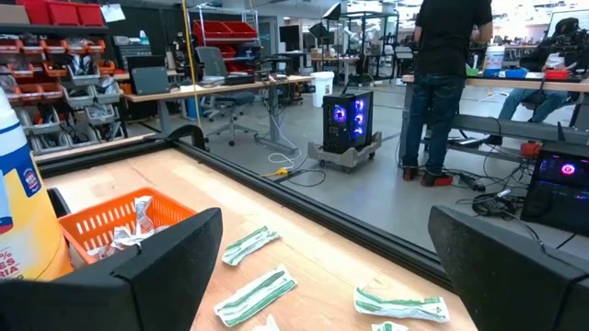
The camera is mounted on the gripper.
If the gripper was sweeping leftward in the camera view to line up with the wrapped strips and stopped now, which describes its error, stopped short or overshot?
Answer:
stopped short
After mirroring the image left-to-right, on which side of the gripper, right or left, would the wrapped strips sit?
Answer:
right
